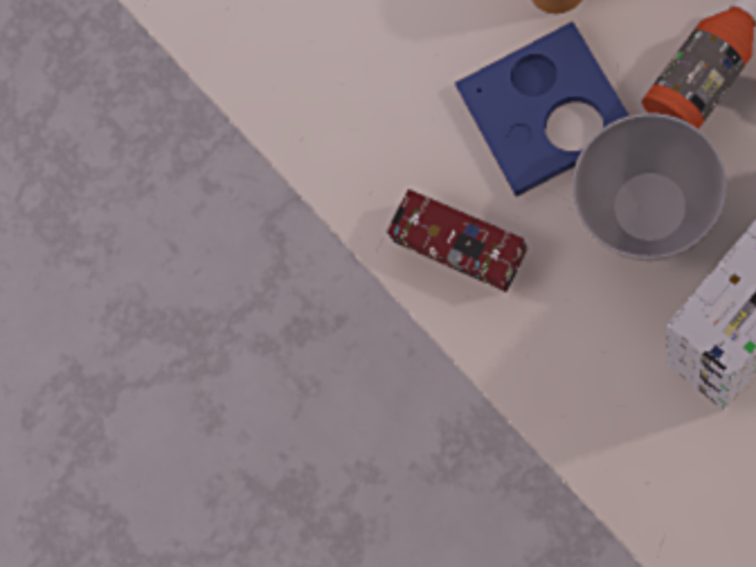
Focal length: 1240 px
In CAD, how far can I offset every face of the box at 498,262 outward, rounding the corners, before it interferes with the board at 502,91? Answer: About 4.0 cm
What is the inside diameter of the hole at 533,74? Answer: About 4.3 cm
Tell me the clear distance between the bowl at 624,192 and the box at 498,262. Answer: About 5.4 cm
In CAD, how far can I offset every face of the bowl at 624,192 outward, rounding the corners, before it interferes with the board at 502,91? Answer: About 2.2 cm
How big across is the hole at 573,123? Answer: About 5.3 cm
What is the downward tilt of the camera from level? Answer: About 70°
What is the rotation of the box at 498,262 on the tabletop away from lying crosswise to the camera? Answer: About 28°
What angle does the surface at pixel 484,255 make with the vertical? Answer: About 90°
